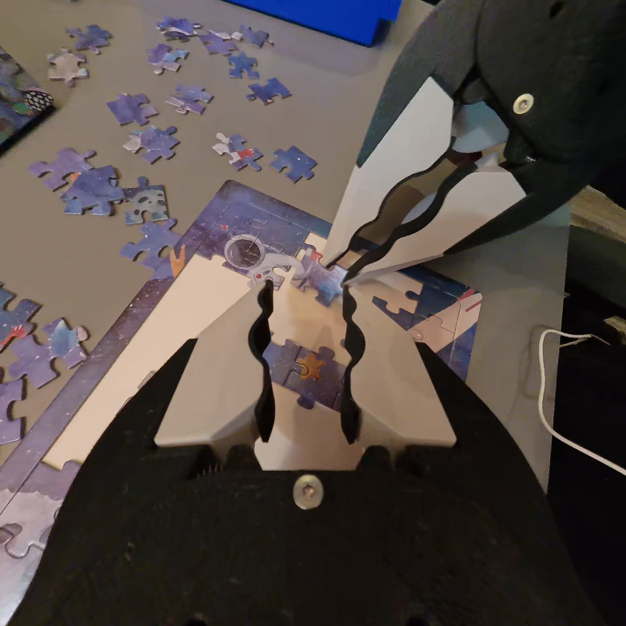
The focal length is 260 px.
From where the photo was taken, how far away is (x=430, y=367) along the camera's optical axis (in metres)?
0.083

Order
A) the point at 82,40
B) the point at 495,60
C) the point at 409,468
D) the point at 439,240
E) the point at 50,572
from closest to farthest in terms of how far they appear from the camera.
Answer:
the point at 50,572 → the point at 409,468 → the point at 495,60 → the point at 439,240 → the point at 82,40

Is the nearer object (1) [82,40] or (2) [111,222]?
(2) [111,222]

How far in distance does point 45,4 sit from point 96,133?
0.176m

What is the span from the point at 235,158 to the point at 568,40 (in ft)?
0.653

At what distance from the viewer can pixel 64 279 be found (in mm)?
165

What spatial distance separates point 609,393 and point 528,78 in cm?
20.5

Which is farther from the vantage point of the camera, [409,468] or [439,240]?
[439,240]

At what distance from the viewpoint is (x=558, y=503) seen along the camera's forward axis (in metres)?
0.156

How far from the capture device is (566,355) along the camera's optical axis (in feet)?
0.669

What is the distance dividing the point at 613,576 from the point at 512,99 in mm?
232

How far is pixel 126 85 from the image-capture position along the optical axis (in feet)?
0.744

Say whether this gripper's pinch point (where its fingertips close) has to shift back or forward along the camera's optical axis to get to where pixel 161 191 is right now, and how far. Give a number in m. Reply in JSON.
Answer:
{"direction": "forward", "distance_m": 0.042}

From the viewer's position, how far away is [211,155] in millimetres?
214

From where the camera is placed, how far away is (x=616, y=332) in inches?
11.16

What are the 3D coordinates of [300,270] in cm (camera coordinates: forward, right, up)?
(18.4, -0.9, 3.0)

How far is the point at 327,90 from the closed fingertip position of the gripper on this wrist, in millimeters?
234

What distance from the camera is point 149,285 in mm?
169

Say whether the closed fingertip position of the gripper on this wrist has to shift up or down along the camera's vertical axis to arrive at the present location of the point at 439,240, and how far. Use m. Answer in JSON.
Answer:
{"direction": "up", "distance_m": 0.023}

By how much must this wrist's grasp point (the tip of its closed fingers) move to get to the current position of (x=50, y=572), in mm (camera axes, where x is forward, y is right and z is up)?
(-109, -43, -57)

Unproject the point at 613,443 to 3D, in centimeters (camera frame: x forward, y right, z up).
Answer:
(16.1, 18.4, -8.0)

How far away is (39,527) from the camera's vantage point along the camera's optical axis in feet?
0.404

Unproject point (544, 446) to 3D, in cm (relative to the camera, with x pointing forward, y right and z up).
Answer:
(16.8, 14.8, -8.6)

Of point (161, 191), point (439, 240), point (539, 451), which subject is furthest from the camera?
point (161, 191)

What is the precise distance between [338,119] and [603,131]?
209 mm

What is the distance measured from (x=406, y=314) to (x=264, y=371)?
135 mm

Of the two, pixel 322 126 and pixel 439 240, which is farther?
pixel 322 126
